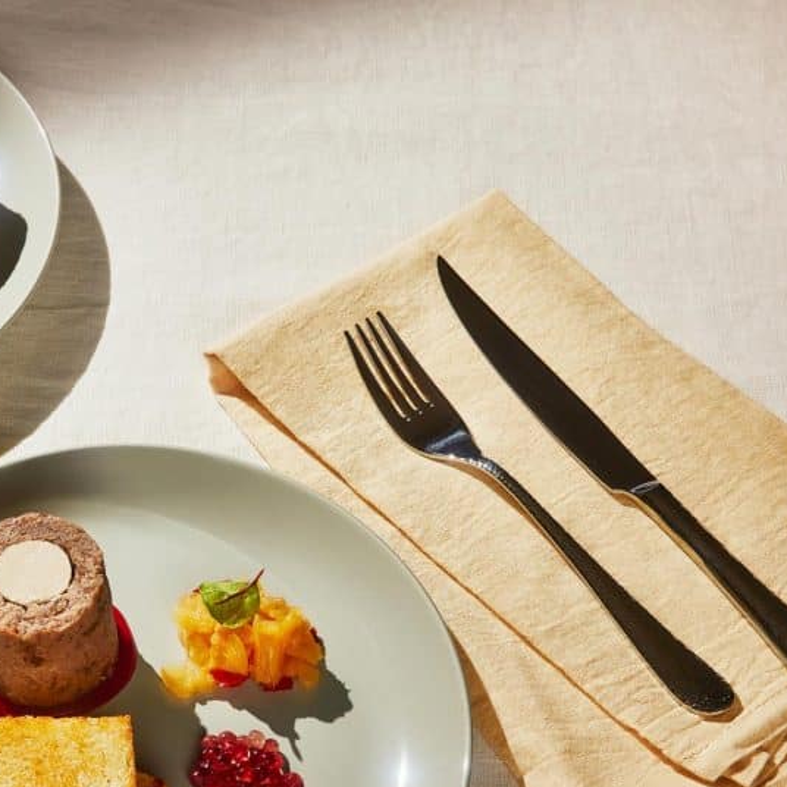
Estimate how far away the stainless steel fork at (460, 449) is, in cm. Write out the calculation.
Edge pixels: (345, 330), (709, 716)
Real span ~ 22.5 cm
Span in pixels = sqrt((709 - 345)**2 + (716 - 330)**2) = 531 px
Focal length ~ 2200 px
Depth = focal length * real span / span in pixels = 2200 * 22.5 / 531 = 93.2 cm
